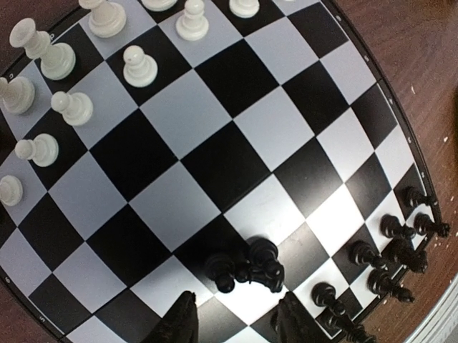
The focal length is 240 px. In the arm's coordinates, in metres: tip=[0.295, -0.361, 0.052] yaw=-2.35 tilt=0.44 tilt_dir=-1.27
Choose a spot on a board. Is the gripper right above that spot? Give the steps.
Board: pixel (274, 137)
Spot straight below the gripper: (230, 286)
Offset right in the image: about 0.023 m
Offset up in the image: about 0.072 m
Image right, in the arm's axes = (cos(yaw), sin(yaw)) = (cos(-2.35), sin(-2.35)) = (-0.703, -0.711)
Image up, in the arm's axes = (-sin(yaw), cos(yaw)) = (0.711, -0.703)
Move = offset right * image right + offset up * image up = 0.023 * (-0.703, -0.711) + 0.072 * (0.711, -0.703) = (0.035, -0.067) m
New position = tip + move = (0.295, -0.361) + (0.035, -0.067) = (0.330, -0.428) m
Distance to move = sqrt(0.035^2 + (-0.067)^2) = 0.076 m
Lined up (within 0.02 m)? 0.076 >= 0.02, so no
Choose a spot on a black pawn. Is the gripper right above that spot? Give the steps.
Black pawn: pixel (381, 284)
Spot straight below the gripper: (230, 286)
Offset right in the image: about 0.103 m
Offset up in the image: about -0.020 m
Image right, in the arm's axes = (cos(yaw), sin(yaw)) = (cos(-2.35), sin(-2.35)) = (-0.703, -0.711)
Image up, in the arm's axes = (-sin(yaw), cos(yaw)) = (0.711, -0.703)
Move = offset right * image right + offset up * image up = 0.103 * (-0.703, -0.711) + (-0.020) * (0.711, -0.703) = (-0.087, -0.059) m
New position = tip + move = (0.295, -0.361) + (-0.087, -0.059) = (0.208, -0.420) m
Distance to move = sqrt((-0.087)^2 + (-0.059)^2) = 0.105 m
Lined up (within 0.02 m)? 0.105 >= 0.02, so no
